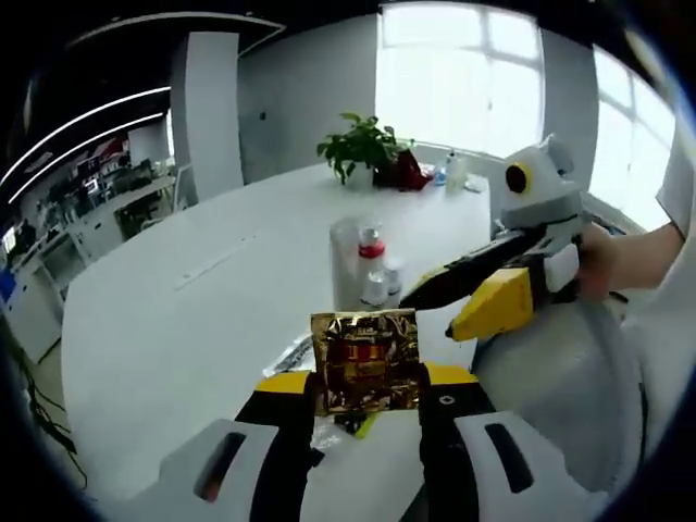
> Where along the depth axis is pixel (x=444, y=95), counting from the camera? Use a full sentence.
The camera is separated from pixel (x=444, y=95) by 172.7cm.
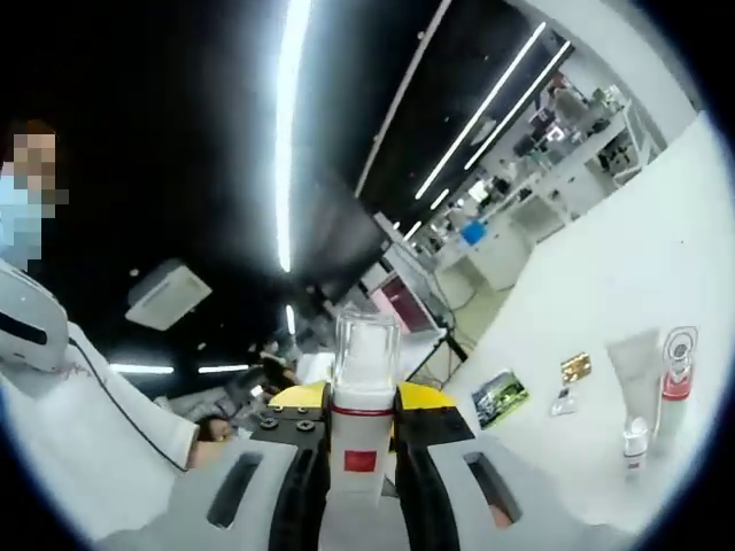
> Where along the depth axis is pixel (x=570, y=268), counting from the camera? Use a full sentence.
The camera is separated from pixel (x=570, y=268) by 57.9cm.
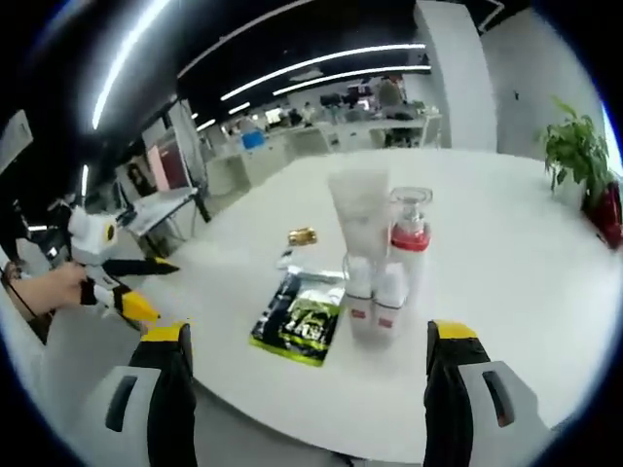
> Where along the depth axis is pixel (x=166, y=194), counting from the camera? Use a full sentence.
The camera is separated from pixel (x=166, y=194) by 69.9cm.
